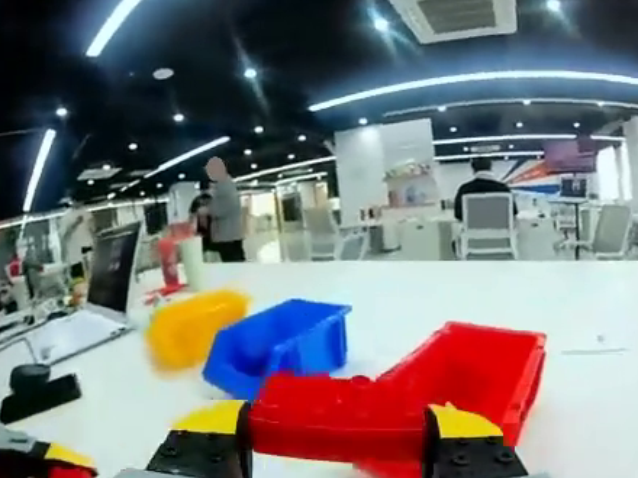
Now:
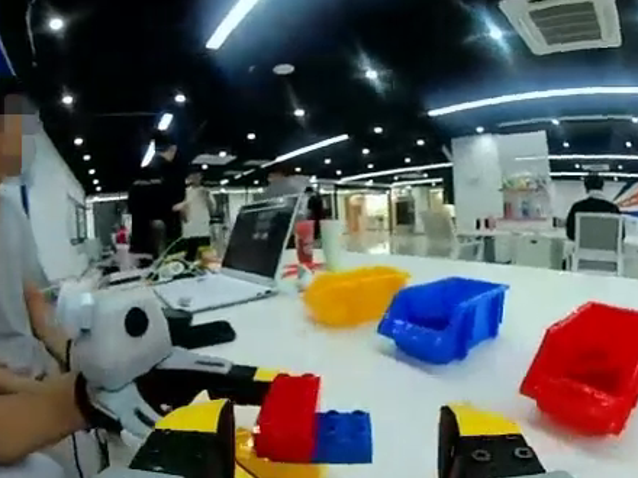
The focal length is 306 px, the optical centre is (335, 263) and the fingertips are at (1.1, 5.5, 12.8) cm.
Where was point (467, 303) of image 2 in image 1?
[286, 345]
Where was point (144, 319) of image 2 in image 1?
out of view
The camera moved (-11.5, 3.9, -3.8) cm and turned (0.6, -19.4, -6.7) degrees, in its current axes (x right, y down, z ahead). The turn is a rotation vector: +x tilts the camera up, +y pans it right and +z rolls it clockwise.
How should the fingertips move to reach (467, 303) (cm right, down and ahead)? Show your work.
Match in image 1: (286, 345)
Lens distortion: too large to triangulate
Depth by eye ~ 33.7 cm
Right of the camera ~ 15.7 cm
Down from the camera ~ 4.8 cm
From the fingertips = (right, down, depth) - fingertips = (15.7, 4.8, 33.7) - (1.1, 5.5, 12.8) = (14.6, -0.7, 20.9) cm
Between the fingers? no
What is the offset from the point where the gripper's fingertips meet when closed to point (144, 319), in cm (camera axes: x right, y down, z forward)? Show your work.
Match in image 1: out of view, so can't triangulate
Depth by eye ~ 19.1 cm
Right of the camera ~ -14.1 cm
Down from the camera ~ 4.2 cm
From the fingertips = (right, down, depth) - fingertips = (-14.1, 4.2, 19.1) - (1.1, 5.5, 12.8) = (-15.2, -1.3, 6.3) cm
Between the fingers? no
